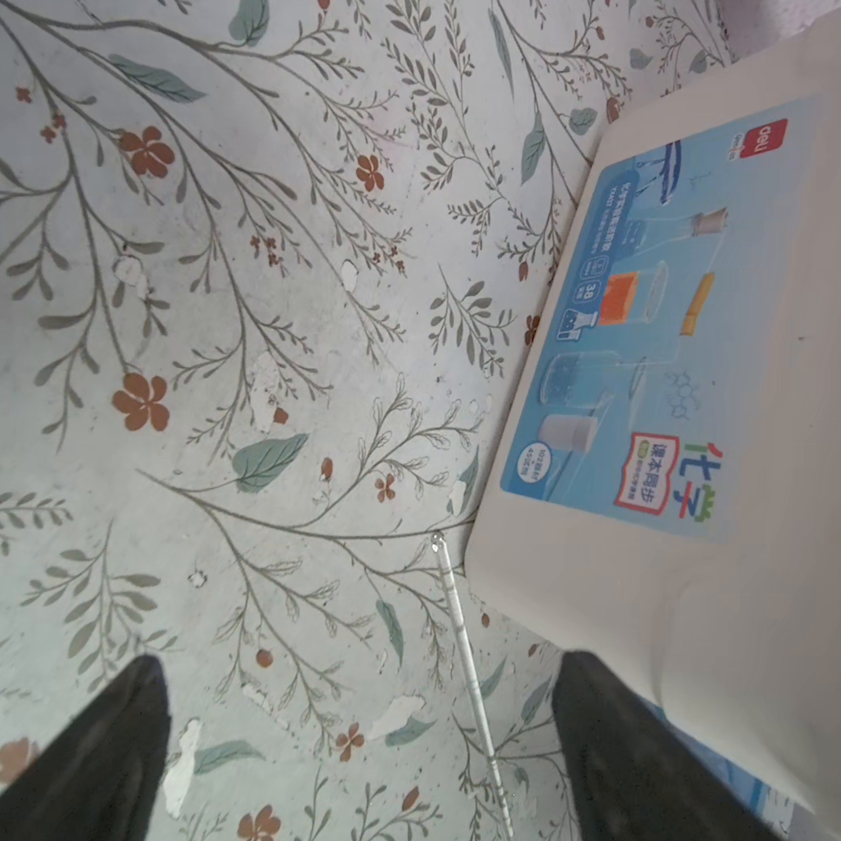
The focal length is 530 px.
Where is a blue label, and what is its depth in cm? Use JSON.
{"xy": [636, 414], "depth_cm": 21.6}
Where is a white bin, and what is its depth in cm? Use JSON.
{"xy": [814, 617], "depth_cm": 14.6}
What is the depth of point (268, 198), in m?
0.197
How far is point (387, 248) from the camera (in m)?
0.230
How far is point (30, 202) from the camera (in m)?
0.153
